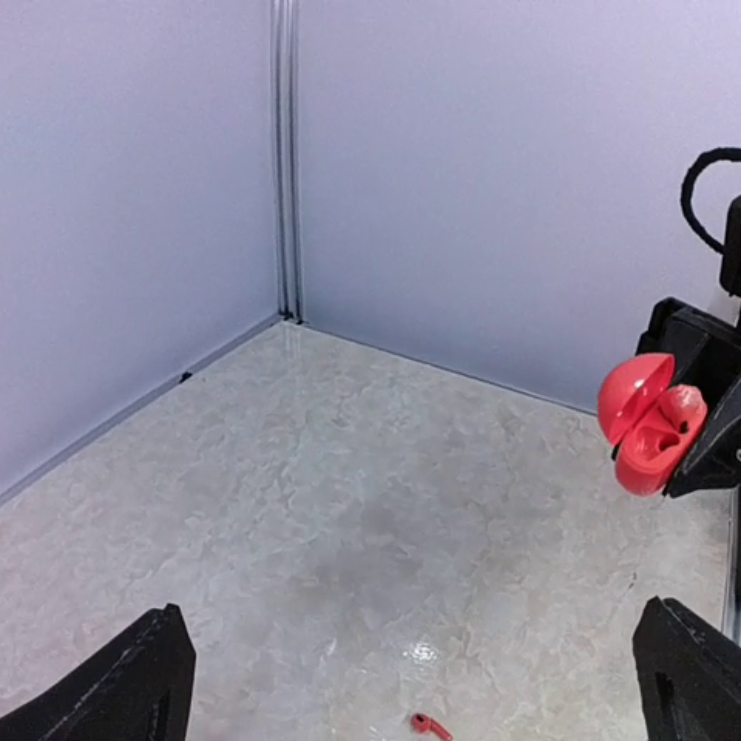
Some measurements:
If the photo were rotated 360 degrees, which side would the lid end up on, right or left?
(a) left
(b) right
(b)

Gripper shoves the lid sideways, camera view: which way does it go, left or right?
(a) right
(b) left
(a)

